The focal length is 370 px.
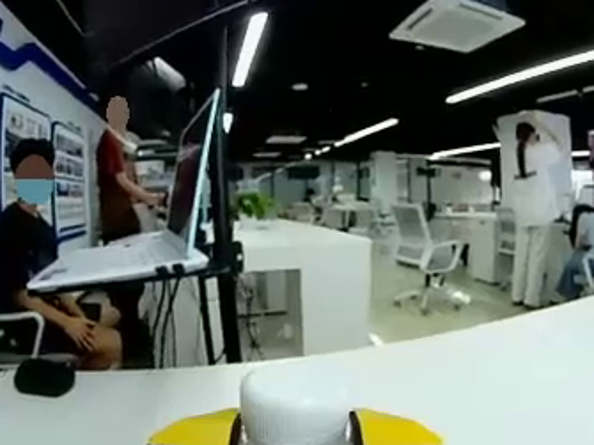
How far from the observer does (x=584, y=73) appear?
3692 millimetres

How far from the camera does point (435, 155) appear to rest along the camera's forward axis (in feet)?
16.999

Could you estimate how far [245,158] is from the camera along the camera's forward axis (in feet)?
17.604

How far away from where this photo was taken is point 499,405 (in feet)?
1.108

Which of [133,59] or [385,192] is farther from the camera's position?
[385,192]

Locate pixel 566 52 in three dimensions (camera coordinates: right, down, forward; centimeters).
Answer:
(296.5, -194.7, 303.2)

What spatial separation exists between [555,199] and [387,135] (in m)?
2.971

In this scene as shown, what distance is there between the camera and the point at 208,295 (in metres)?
1.600

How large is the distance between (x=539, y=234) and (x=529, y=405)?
116.65 inches

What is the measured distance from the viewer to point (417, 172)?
5.224m

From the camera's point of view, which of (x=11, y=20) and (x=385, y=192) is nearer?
(x=11, y=20)

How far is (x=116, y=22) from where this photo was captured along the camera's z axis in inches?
25.38

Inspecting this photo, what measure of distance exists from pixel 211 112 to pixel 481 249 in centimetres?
407.2

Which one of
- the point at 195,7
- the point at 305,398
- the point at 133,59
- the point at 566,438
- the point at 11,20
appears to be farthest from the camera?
the point at 11,20

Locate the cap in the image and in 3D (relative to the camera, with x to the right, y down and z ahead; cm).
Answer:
[295, 412], at (0.0, 4.8, 8.6)

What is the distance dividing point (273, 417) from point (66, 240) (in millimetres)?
4010

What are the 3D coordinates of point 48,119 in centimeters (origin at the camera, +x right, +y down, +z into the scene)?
(-232.6, -101.8, 288.1)

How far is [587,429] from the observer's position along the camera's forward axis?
0.249 metres
